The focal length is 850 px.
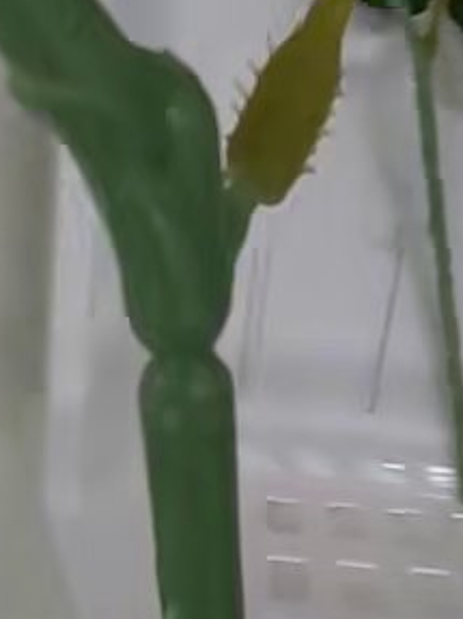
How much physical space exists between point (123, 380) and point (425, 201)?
0.127m

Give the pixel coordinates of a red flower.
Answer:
(177, 344)

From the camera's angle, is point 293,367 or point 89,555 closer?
point 89,555

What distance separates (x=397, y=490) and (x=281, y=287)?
0.094 meters

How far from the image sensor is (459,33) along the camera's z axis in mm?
291

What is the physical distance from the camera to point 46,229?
31.0cm

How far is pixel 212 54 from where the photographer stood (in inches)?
11.53

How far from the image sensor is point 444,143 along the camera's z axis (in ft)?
0.986

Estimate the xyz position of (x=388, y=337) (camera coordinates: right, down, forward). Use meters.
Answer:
(0.059, 0.011, 0.317)

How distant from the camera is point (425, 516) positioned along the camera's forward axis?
0.325 metres

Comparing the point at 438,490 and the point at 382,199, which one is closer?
the point at 382,199

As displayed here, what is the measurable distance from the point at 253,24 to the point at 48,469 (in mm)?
166

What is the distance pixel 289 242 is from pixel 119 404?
0.088 meters

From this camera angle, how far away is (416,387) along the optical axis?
12.68 inches

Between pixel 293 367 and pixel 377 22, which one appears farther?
pixel 293 367

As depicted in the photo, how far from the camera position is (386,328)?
316mm

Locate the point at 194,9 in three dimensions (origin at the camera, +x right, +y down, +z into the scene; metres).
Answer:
(-0.012, -0.098, 0.289)

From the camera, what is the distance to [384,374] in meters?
0.321
